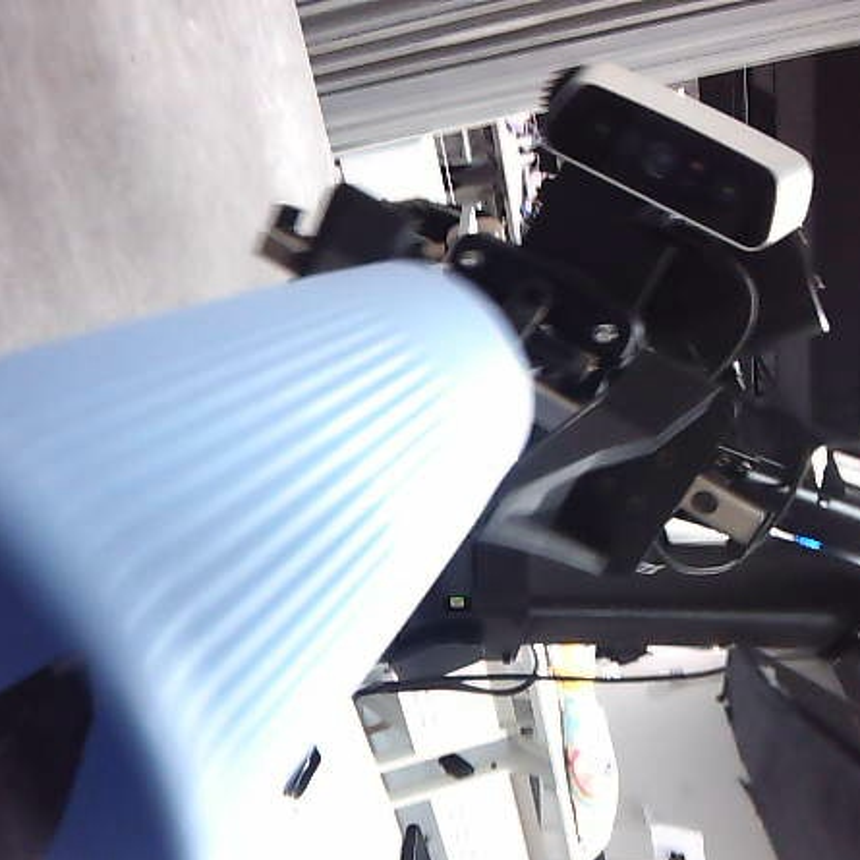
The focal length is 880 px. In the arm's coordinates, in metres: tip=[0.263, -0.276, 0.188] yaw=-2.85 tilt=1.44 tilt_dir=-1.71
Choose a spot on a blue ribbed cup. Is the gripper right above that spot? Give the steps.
Blue ribbed cup: at (207, 501)
Where the gripper would land: (326, 691)
Error right in the image ≈ -0.030 m
Error up in the image ≈ 0.013 m
Image right, in the arm's axes = (cos(yaw), sin(yaw)) = (cos(-2.85), sin(-2.85)) = (-0.958, -0.287)
Image up, in the arm's axes = (-sin(yaw), cos(yaw)) = (0.287, -0.958)
Move = error right × image right + error up × image up = -0.030 × (-0.958, -0.287) + 0.013 × (0.287, -0.958) = (0.032, -0.004) m
Goal = tip + move = (0.263, -0.276) + (0.032, -0.004) = (0.295, -0.280) m
Distance to move = √(0.032² + (-0.004)²) = 0.032 m
Lined up (within 0.02 m)? 0.032 ≥ 0.02, so no
